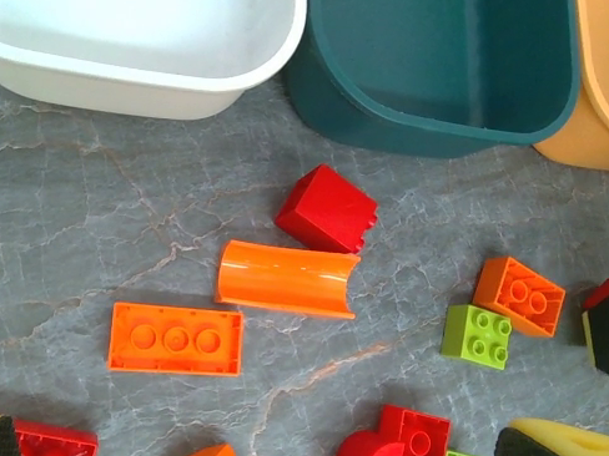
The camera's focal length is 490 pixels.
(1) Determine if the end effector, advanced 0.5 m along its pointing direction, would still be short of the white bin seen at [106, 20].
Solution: No.
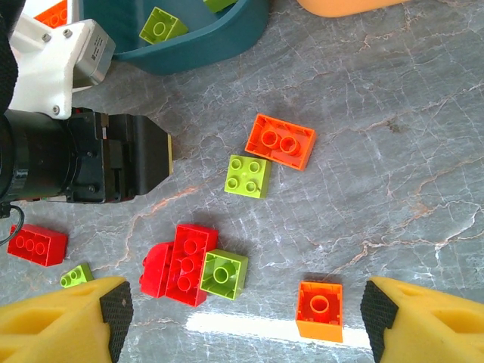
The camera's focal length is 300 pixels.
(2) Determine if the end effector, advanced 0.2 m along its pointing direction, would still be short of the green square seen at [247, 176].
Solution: No.
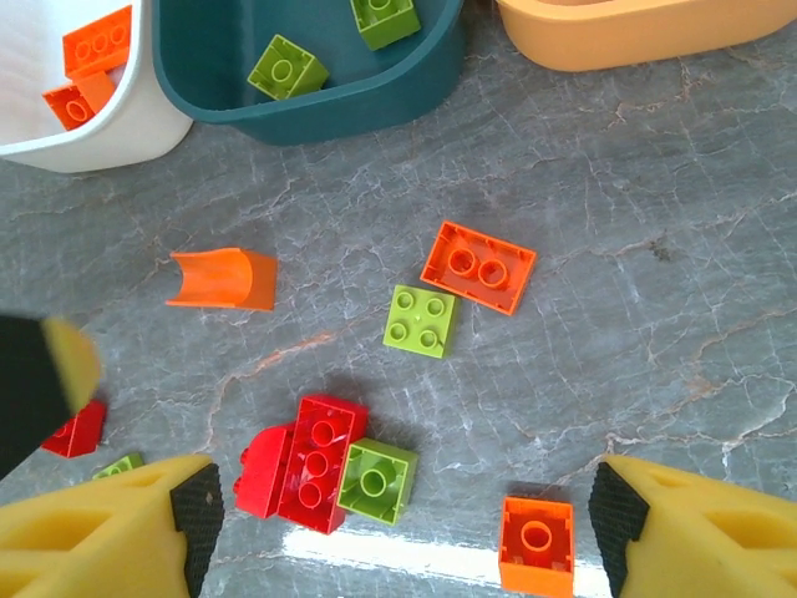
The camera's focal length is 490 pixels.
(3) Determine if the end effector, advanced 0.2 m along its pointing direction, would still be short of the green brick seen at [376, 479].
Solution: No.
